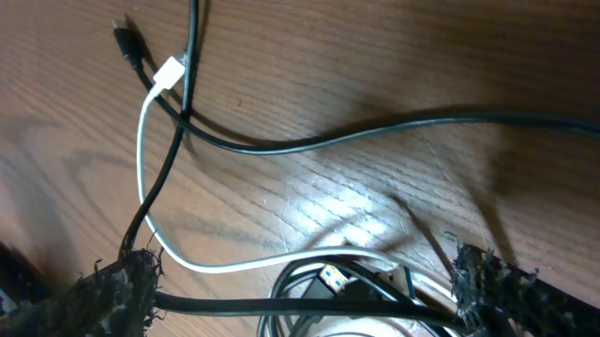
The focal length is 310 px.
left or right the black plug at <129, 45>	left
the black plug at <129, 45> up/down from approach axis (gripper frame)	6.3 cm up
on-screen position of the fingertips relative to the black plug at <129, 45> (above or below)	below
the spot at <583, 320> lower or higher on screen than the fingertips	lower
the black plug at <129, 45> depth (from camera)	17.4 cm
